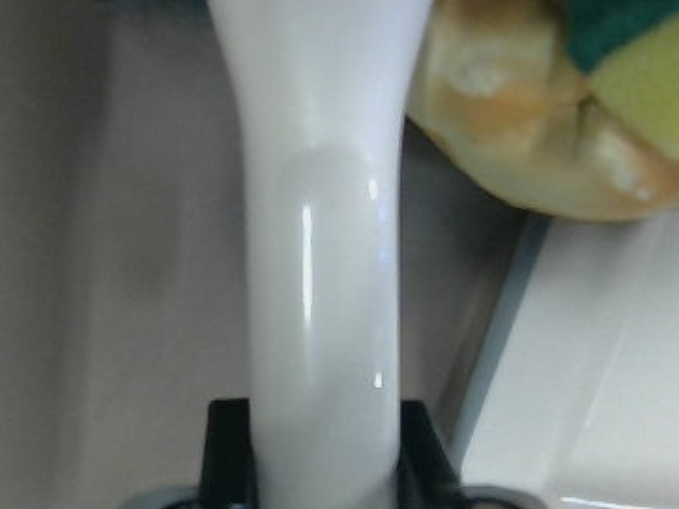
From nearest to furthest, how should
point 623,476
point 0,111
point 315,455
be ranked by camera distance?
1. point 315,455
2. point 0,111
3. point 623,476

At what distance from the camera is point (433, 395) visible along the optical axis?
0.21 meters

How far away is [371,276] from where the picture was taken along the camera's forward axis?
134mm

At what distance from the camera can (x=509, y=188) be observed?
0.17 metres

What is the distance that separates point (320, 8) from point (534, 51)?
4.4cm

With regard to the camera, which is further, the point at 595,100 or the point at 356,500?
the point at 595,100

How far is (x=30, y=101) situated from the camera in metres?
0.16

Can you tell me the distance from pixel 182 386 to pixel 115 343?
0.02 m

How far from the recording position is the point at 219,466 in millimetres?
129

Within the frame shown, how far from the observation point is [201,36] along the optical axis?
0.545 ft

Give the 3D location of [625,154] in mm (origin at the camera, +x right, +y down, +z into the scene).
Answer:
(52, -18, 165)

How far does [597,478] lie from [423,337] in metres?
0.07

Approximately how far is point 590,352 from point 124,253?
0.390ft

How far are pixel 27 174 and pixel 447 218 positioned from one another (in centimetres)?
9.1

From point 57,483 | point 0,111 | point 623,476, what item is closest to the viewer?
point 0,111

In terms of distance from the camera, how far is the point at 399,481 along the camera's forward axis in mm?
140

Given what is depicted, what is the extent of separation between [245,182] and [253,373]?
0.03 m

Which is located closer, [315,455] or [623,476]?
[315,455]

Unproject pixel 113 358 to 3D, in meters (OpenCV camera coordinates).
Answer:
(-0.047, 0.022, 0.179)

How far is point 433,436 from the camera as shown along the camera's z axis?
0.467 ft

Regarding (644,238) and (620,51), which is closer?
(620,51)

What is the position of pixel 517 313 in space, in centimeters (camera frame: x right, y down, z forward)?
(4.2, 1.4, 21.2)

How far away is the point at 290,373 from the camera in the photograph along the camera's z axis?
0.437 ft
